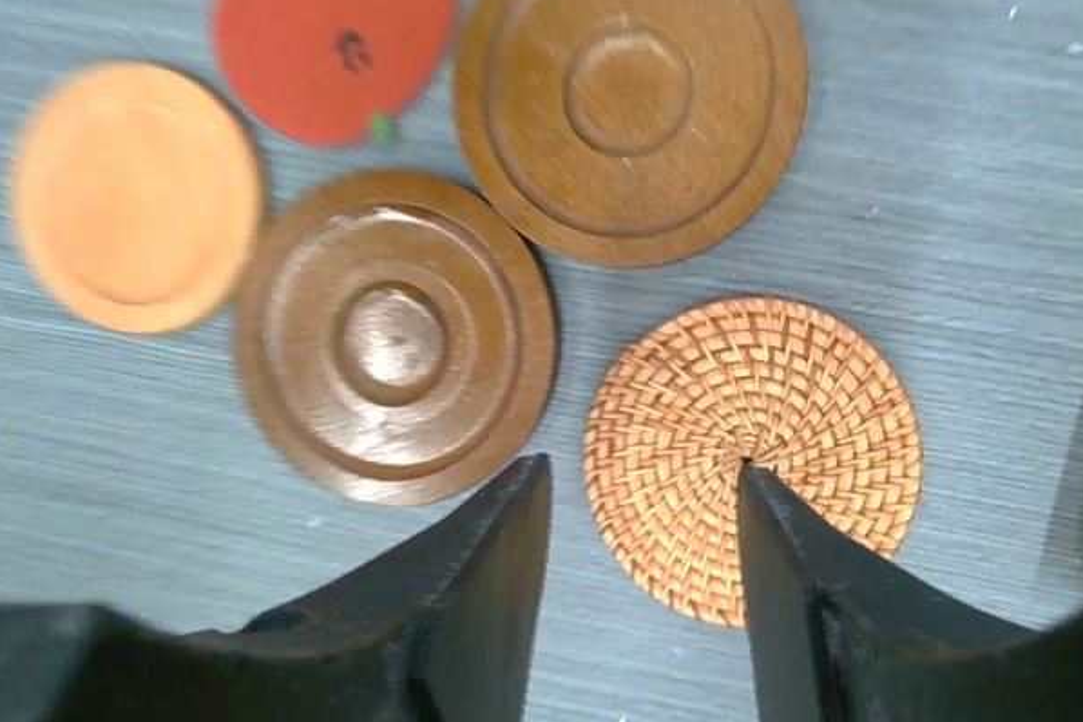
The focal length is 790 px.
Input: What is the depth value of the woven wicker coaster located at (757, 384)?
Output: 0.248m
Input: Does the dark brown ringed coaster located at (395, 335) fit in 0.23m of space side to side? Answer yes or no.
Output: yes
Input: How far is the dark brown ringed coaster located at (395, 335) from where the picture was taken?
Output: 0.257m
